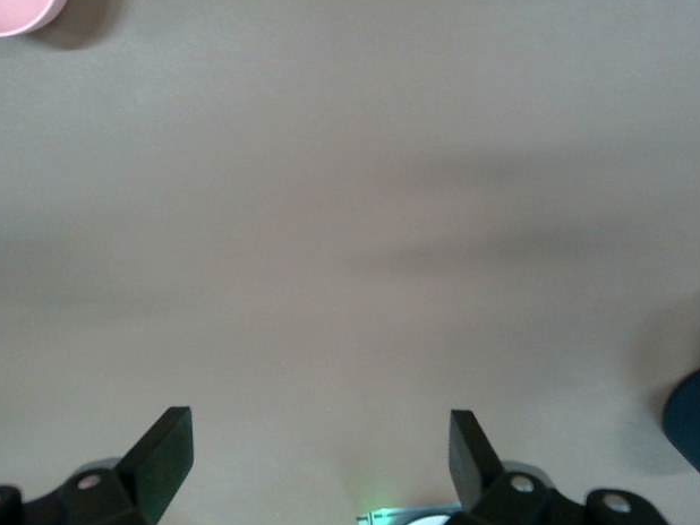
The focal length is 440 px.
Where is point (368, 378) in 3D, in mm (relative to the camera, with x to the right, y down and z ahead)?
(24, 148, 559)

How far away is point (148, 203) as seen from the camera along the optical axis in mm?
465

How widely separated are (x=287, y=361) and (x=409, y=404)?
17.2 cm

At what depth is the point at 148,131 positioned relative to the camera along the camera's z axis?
0.439m

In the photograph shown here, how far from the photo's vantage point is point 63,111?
42.9cm

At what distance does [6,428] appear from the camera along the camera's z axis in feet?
1.852

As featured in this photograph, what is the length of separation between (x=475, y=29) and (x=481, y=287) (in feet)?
0.905

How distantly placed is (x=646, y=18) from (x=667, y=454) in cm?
58.4

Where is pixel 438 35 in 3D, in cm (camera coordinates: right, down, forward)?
(8.5, -21.8, 41.7)

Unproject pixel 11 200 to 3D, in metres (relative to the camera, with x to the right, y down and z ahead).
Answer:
(-0.355, -0.065, 0.459)

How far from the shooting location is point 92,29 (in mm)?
405

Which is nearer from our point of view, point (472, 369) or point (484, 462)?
point (484, 462)

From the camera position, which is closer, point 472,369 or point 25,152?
point 25,152

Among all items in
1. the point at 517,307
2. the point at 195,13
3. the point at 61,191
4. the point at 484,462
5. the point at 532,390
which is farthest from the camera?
the point at 532,390

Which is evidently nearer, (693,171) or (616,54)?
(616,54)

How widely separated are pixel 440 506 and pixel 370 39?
634 mm

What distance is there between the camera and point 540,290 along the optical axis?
1.712 feet

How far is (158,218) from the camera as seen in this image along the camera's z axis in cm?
47.2

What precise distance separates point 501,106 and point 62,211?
472mm

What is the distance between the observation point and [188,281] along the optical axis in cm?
50.0

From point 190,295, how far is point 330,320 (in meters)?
0.164

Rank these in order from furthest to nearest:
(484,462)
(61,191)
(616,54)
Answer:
(61,191)
(616,54)
(484,462)

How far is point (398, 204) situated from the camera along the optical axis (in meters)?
0.476
